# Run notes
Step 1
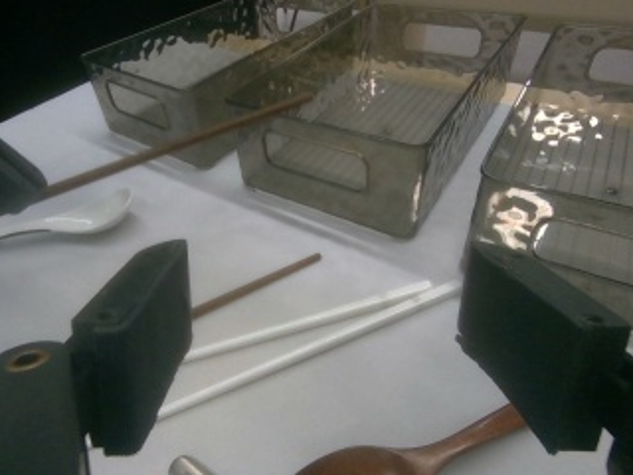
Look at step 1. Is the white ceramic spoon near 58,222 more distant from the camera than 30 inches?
No
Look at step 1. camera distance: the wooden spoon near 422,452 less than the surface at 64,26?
Yes
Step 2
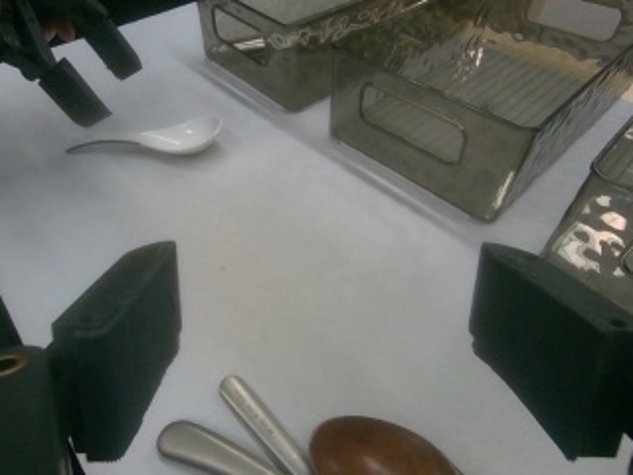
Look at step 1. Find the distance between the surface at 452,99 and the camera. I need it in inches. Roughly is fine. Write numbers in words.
Eighteen inches
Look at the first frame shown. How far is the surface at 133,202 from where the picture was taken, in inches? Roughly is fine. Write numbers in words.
Fourteen inches
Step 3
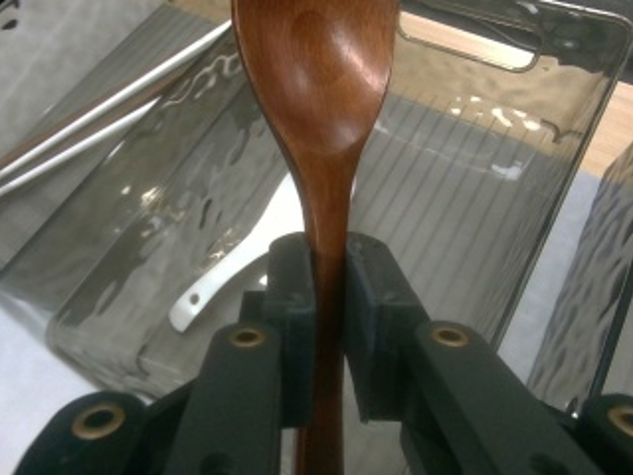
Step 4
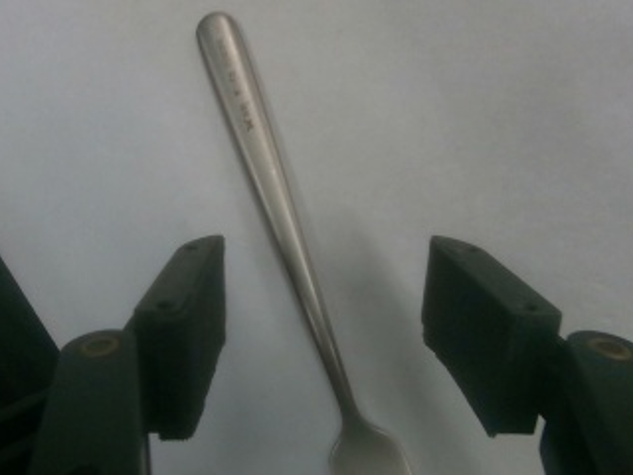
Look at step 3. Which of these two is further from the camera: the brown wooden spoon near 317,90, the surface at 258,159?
The surface at 258,159
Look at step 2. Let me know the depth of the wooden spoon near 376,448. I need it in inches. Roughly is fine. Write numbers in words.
Seven inches
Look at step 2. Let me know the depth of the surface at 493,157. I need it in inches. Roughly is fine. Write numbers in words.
Ten inches
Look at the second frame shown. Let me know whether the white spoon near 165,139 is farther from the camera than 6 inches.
Yes
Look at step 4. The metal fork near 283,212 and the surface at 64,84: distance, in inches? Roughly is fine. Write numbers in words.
Three inches
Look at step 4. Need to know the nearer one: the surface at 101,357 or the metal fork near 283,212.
The surface at 101,357
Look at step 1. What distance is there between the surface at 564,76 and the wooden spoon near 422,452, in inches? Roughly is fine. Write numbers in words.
Fifteen inches
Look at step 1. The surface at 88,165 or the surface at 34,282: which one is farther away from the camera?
The surface at 88,165
